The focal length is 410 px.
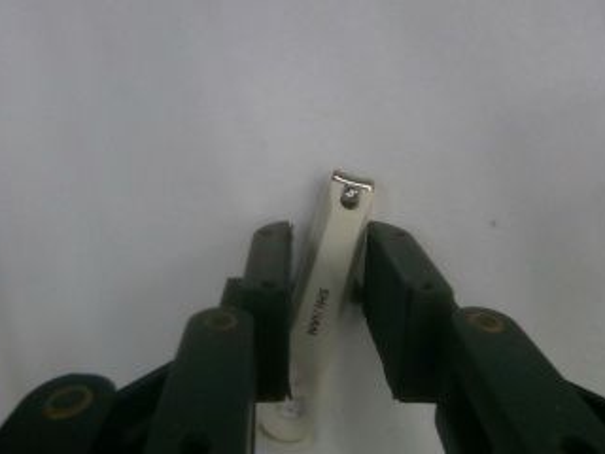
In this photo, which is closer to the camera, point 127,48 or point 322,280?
point 322,280

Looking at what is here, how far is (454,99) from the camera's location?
0.115 metres

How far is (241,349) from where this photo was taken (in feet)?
0.196

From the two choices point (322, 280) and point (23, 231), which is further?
point (23, 231)

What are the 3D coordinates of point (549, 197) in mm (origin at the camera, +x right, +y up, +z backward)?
(67, 8, -114)

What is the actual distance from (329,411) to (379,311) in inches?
1.70

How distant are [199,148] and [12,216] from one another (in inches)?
2.22

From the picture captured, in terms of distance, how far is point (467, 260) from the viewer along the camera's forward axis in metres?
0.113

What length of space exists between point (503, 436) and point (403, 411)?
6.8 cm

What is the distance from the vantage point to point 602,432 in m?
0.046

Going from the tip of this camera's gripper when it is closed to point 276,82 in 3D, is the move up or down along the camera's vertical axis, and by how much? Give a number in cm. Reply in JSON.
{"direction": "up", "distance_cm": 4.7}

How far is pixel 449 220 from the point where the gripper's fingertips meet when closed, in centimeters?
3.5

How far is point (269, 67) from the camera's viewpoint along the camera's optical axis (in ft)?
0.380

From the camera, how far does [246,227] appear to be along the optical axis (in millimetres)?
114

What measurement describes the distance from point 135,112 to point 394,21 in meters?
0.078

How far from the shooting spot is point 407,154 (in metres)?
0.114

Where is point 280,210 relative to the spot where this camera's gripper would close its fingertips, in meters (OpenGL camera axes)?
(-0.011, 0.011, -0.001)

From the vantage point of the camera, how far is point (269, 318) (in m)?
0.070

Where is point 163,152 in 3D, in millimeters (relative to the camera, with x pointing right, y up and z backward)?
(-39, 21, -114)

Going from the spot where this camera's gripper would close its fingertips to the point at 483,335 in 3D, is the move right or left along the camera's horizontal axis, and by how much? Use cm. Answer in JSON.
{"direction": "right", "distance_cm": 2.2}

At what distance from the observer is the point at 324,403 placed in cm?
11.0

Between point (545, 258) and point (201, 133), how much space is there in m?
0.101

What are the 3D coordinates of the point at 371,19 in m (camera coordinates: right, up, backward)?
(0.020, 0.059, -0.117)
